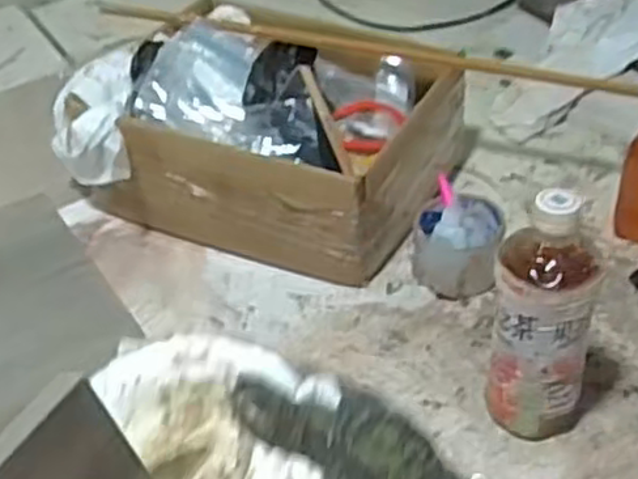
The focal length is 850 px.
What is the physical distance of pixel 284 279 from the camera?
809 mm

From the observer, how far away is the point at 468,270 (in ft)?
2.493

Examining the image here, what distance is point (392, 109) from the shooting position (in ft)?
2.913

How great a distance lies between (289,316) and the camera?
77.1 centimetres

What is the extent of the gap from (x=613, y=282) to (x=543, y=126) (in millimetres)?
267

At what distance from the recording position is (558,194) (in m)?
0.541

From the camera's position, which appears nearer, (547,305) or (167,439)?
(167,439)

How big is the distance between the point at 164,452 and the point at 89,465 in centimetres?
6.6

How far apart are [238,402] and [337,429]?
53 mm

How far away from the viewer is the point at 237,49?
928 millimetres

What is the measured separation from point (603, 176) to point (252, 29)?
0.418 m

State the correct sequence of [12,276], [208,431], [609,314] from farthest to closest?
[609,314]
[12,276]
[208,431]

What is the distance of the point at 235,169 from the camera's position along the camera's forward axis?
80.1 centimetres

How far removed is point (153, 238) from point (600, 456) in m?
0.489

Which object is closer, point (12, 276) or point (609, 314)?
point (12, 276)

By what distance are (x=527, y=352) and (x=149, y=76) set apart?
1.586 ft

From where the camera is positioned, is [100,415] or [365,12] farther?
[365,12]

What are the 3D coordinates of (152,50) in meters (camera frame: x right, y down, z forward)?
(-0.164, -0.187, 0.888)

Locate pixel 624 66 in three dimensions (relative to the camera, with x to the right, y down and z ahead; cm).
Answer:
(36.5, -20.8, 99.3)

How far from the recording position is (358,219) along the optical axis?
0.740 m

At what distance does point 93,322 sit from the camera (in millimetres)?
597

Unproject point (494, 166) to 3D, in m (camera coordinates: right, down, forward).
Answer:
(0.199, -0.082, 0.949)

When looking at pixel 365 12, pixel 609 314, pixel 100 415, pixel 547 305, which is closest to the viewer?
pixel 100 415
